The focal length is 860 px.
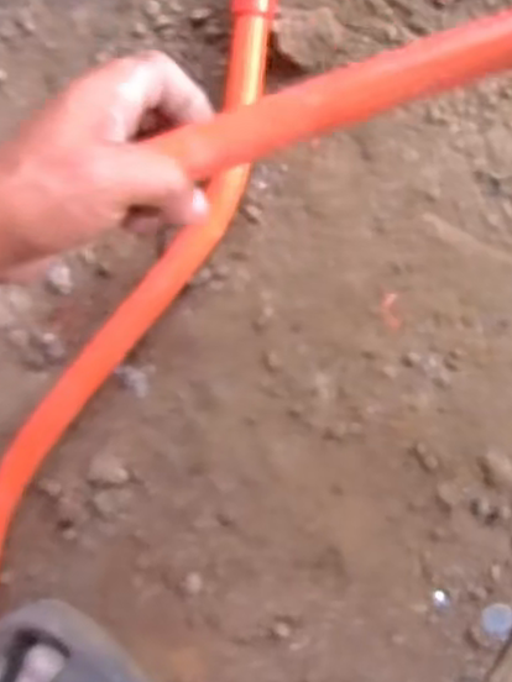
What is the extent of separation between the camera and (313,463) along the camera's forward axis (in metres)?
0.683

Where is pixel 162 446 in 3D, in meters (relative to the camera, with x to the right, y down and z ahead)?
(-0.075, 0.084, 0.700)

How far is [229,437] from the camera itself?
2.263 ft

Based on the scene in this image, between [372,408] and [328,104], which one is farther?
[372,408]

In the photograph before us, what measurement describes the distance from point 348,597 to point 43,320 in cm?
32.6

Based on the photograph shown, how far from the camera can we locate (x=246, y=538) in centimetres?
69.2

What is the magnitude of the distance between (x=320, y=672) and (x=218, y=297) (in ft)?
0.992

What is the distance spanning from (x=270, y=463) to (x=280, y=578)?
90 mm

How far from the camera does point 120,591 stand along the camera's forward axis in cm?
71.3

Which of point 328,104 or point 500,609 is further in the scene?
point 500,609

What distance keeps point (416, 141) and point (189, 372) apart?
10.03 inches

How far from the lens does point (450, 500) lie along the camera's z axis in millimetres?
674

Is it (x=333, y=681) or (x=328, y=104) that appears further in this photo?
(x=333, y=681)

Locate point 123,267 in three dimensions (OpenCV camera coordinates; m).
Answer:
(-0.109, -0.060, 0.702)

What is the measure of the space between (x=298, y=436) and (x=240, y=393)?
57 millimetres

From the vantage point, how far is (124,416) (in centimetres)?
70.5

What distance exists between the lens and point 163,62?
1.317 feet

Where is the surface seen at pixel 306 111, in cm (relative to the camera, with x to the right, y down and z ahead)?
(2.3, -10.6, 39.3)

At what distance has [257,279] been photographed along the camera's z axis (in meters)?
0.688

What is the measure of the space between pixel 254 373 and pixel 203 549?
0.145m

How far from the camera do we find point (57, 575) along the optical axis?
716mm
